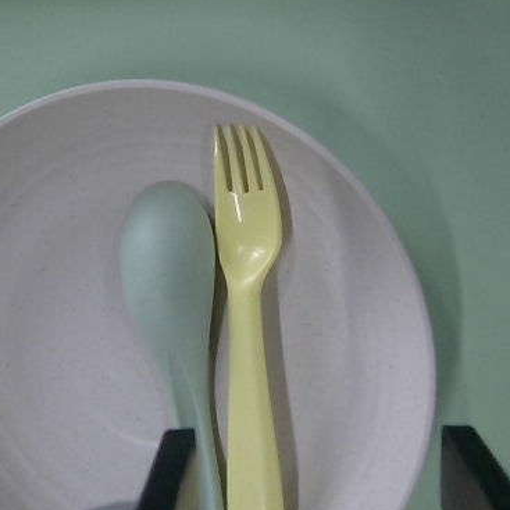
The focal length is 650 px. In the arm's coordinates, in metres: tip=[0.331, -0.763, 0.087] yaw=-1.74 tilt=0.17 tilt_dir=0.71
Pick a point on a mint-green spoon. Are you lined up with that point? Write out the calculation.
Mint-green spoon: pixel (166, 253)
Spot straight below the gripper: (332, 385)
Offset right in the picture ~ -0.055 m
Offset up in the picture ~ 0.050 m
Picture right, in the arm's axes = (cos(yaw), sin(yaw)) = (cos(-1.74), sin(-1.74)) = (-0.168, -0.986)
Picture up, in the arm's axes = (-sin(yaw), cos(yaw)) = (0.986, -0.168)
Move = offset right * picture right + offset up * picture up = -0.055 * (-0.168, -0.986) + 0.050 * (0.986, -0.168) = (0.059, 0.046) m
New position = tip + move = (0.331, -0.763) + (0.059, 0.046) = (0.390, -0.717) m
Length of the move = sqrt(0.059**2 + 0.046**2) = 0.075 m
Lined up (within 0.02 m)? 0.075 >= 0.02, so no
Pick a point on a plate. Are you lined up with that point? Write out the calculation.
Plate: pixel (27, 403)
Spot straight below the gripper: (332, 385)
Offset right in the picture ~ -0.119 m
Offset up in the picture ~ -0.008 m
Picture right, in the arm's axes = (cos(yaw), sin(yaw)) = (cos(-1.74), sin(-1.74)) = (-0.168, -0.986)
Picture up, in the arm's axes = (-sin(yaw), cos(yaw)) = (0.986, -0.168)
Move = offset right * picture right + offset up * picture up = -0.119 * (-0.168, -0.986) + (-0.008) * (0.986, -0.168) = (0.012, 0.119) m
New position = tip + move = (0.331, -0.763) + (0.012, 0.119) = (0.343, -0.644) m
Length of the move = sqrt(0.012**2 + 0.119**2) = 0.120 m
Lined up (within 0.02 m)? 0.120 >= 0.02, so no
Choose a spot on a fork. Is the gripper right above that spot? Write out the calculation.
Fork: pixel (246, 198)
Spot straight below the gripper: (332, 385)
Offset right in the picture ~ -0.028 m
Offset up in the picture ~ 0.069 m
Picture right, in the arm's axes = (cos(yaw), sin(yaw)) = (cos(-1.74), sin(-1.74)) = (-0.168, -0.986)
Picture up, in the arm's axes = (-sin(yaw), cos(yaw)) = (0.986, -0.168)
Move = offset right * picture right + offset up * picture up = -0.028 * (-0.168, -0.986) + 0.069 * (0.986, -0.168) = (0.073, 0.016) m
New position = tip + move = (0.331, -0.763) + (0.073, 0.016) = (0.404, -0.747) m
Length of the move = sqrt(0.073**2 + 0.016**2) = 0.075 m
Lined up (within 0.02 m)? 0.075 >= 0.02, so no
